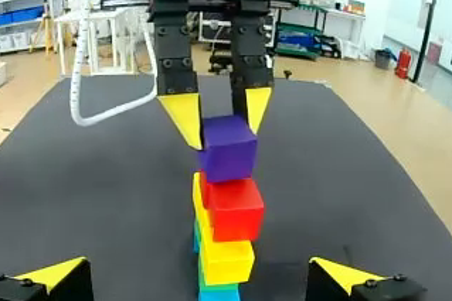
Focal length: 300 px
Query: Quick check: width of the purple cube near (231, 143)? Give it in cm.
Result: 3.2 cm
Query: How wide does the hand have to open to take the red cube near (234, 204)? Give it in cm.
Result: 3.5 cm
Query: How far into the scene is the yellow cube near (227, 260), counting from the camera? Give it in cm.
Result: 18.2 cm
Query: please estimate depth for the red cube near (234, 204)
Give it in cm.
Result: 18.1 cm
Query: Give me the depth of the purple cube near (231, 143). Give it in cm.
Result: 17.5 cm
